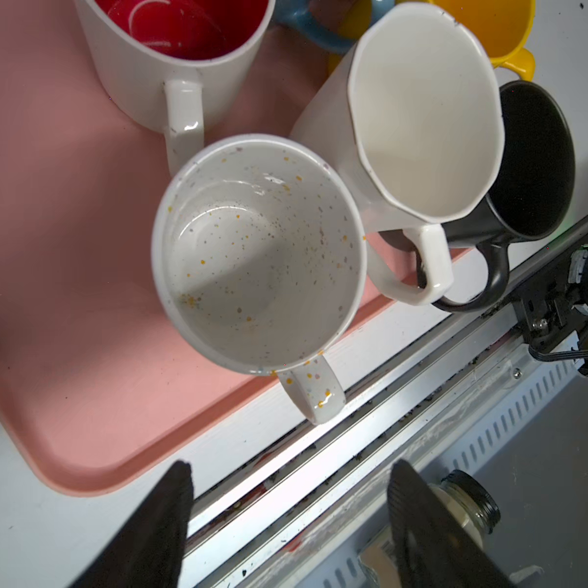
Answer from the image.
The speckled white mug @ [258, 233] appears at a camera distance of 224 millimetres.
The pink rectangular tray @ [7, 178] lies to the gripper's left.
The lateral offset of the yellow mug @ [497, 21] from the gripper fingertips is 120 millimetres to the right.
The lateral offset of the speckled white mug @ [258, 233] from the gripper fingertips is 20 millimetres to the left.
In the tool frame, the up-or-down offset from the tool line to the pink rectangular tray @ [7, 178] is 57 millimetres up.
